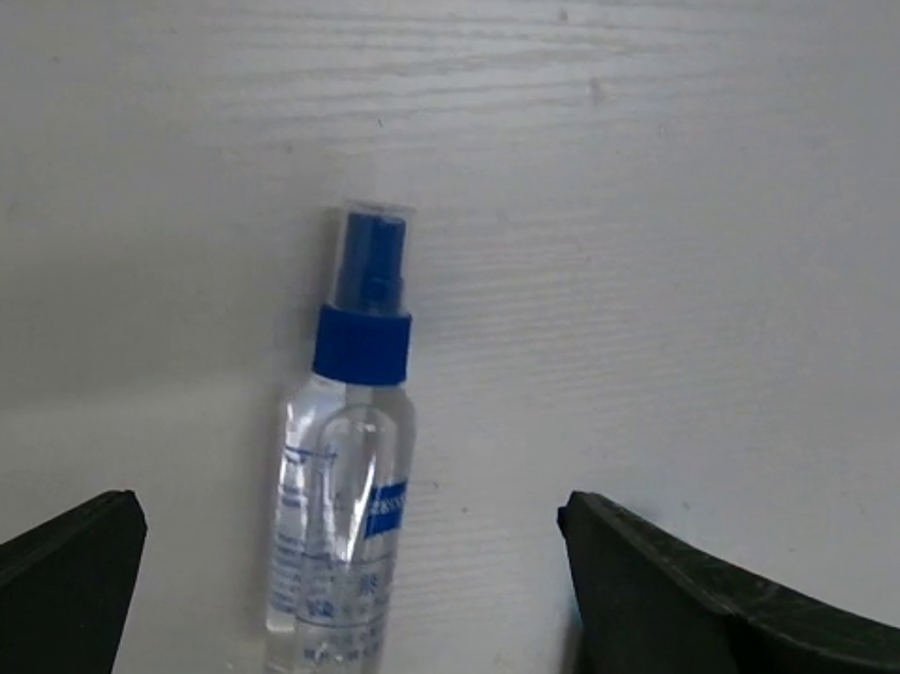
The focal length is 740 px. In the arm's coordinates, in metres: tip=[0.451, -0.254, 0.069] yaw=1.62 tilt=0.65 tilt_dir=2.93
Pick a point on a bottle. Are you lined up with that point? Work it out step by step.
Bottle: at (344, 528)
Spot straight below the gripper: (335, 468)
Error right in the image ≈ 0.001 m
Error up in the image ≈ -0.014 m
Image right, in the arm's axes = (cos(yaw), sin(yaw)) = (cos(1.62), sin(1.62)) = (-0.049, 0.999)
Image up, in the arm's axes = (-sin(yaw), cos(yaw)) = (-0.999, -0.049)
Move = error right · image right + error up · image up = 0.001 · (-0.049, 0.999) + (-0.014) · (-0.999, -0.049) = (0.014, 0.002) m
Target = tip + move = (0.451, -0.254) + (0.014, 0.002) = (0.465, -0.252) m
Distance to move = √(0.014² + 0.002²) = 0.014 m
Lined up (within 0.02 m)? 0.014 < 0.02, so yes
